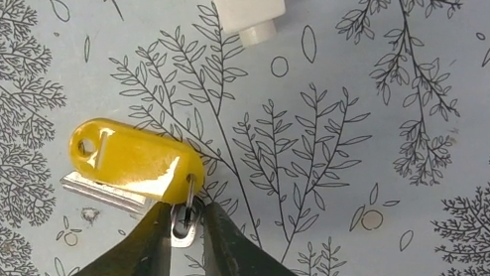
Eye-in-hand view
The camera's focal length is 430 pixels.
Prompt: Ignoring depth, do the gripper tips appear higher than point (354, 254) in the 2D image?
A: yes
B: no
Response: A

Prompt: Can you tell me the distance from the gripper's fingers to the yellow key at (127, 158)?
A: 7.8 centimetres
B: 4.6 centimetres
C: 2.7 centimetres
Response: C

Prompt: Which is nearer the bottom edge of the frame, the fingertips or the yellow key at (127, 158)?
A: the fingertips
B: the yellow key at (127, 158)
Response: A

